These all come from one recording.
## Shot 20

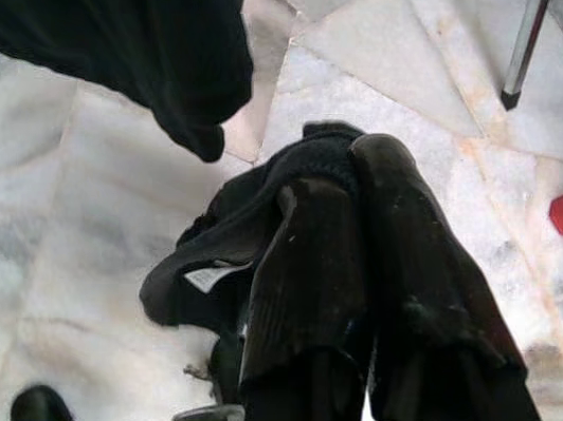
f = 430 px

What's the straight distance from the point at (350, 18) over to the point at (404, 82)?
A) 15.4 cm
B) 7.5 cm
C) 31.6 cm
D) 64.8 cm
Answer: A)
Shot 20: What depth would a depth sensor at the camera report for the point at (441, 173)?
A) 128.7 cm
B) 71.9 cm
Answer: B)
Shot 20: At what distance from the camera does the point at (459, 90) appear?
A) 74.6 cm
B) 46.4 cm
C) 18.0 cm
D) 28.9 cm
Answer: A)
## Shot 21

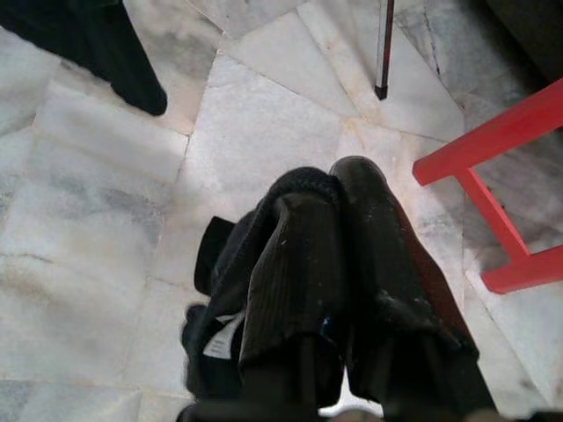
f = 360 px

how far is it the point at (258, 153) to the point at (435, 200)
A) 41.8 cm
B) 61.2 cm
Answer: A)
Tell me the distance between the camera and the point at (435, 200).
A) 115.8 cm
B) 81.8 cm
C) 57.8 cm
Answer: B)
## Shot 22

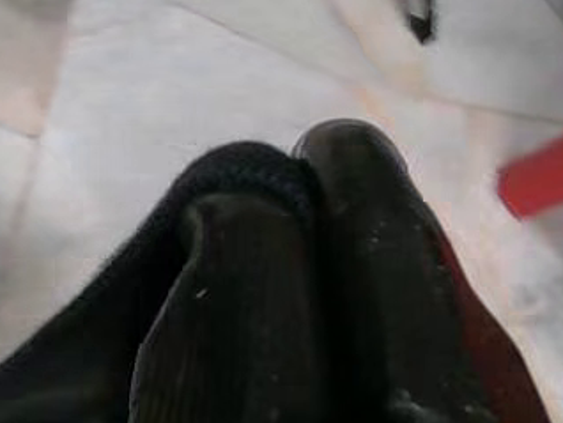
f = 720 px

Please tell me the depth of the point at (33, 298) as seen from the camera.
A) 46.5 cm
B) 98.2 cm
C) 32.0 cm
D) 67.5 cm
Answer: D)
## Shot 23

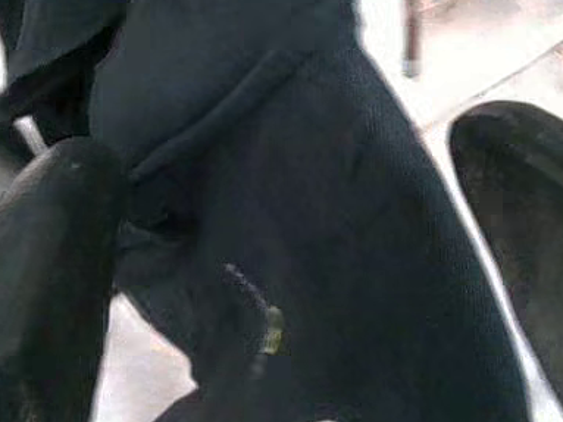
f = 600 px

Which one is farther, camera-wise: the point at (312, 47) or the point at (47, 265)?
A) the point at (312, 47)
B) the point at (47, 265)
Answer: A)
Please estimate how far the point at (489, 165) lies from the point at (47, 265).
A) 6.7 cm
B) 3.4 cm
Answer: A)
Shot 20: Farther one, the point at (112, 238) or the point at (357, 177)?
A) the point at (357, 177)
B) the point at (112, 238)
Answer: B)
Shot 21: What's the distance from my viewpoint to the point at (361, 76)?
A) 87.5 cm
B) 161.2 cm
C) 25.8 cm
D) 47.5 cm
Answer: A)
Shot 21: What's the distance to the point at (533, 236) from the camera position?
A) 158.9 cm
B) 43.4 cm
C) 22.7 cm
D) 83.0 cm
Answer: D)
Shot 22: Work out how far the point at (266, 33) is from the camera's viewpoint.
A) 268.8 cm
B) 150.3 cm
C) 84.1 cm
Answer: C)
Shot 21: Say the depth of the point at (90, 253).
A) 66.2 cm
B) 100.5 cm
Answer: A)
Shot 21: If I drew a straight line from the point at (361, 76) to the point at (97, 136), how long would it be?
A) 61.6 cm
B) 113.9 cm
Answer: A)
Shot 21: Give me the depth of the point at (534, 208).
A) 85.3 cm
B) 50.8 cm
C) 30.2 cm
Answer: A)
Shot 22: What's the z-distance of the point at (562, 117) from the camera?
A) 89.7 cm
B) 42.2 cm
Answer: A)
